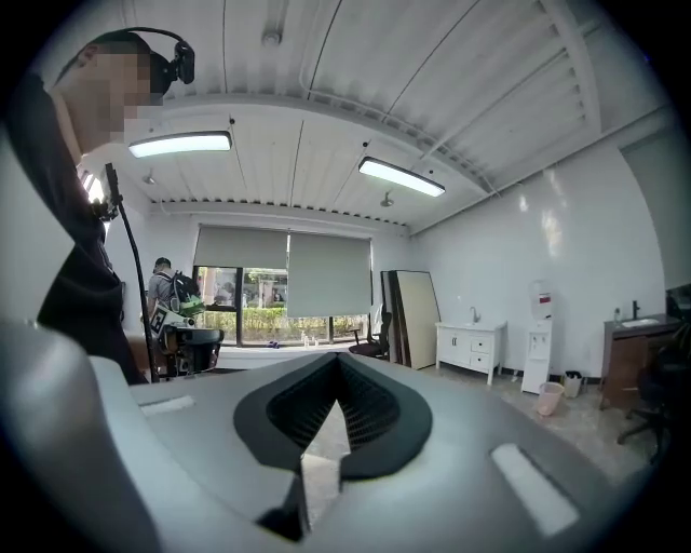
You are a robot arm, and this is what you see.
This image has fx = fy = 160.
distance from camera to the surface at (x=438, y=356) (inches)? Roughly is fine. approximately 95 in
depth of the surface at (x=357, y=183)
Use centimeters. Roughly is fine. approximately 225 cm
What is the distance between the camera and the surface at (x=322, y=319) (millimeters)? approximately 3091 mm
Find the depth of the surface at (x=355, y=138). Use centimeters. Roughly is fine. approximately 147 cm
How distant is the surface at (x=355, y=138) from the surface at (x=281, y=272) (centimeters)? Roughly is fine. approximately 243 cm
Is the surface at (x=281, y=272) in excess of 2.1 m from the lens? yes
